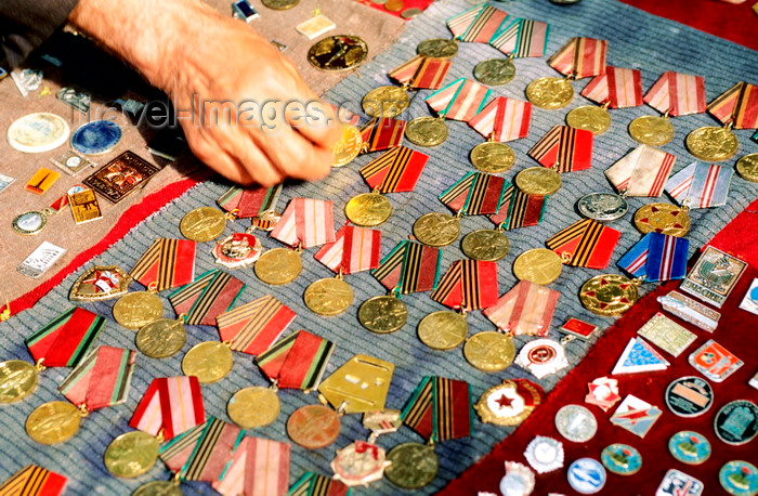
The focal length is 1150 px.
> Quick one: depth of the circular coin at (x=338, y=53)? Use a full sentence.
In camera coordinates, the circular coin at (x=338, y=53) has a depth of 87.8cm.
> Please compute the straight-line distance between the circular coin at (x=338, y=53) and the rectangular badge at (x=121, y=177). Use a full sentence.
Taking depth into account, the circular coin at (x=338, y=53) and the rectangular badge at (x=121, y=177) are 19.1cm apart.
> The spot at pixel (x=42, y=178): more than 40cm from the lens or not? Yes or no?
yes
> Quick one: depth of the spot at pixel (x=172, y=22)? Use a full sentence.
The depth of the spot at pixel (x=172, y=22) is 75.0cm.
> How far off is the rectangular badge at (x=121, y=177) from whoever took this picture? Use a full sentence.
The distance from the camera to the rectangular badge at (x=121, y=177) comes out to 81.2cm.
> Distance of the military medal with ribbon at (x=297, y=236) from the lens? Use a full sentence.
The distance between the lens and the military medal with ribbon at (x=297, y=236) is 75.4cm.
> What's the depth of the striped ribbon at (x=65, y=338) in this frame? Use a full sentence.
The striped ribbon at (x=65, y=338) lies at roughly 71.7cm from the camera.
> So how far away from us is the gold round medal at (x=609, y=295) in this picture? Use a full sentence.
From where the picture was taken, the gold round medal at (x=609, y=295) is about 71.1cm away.
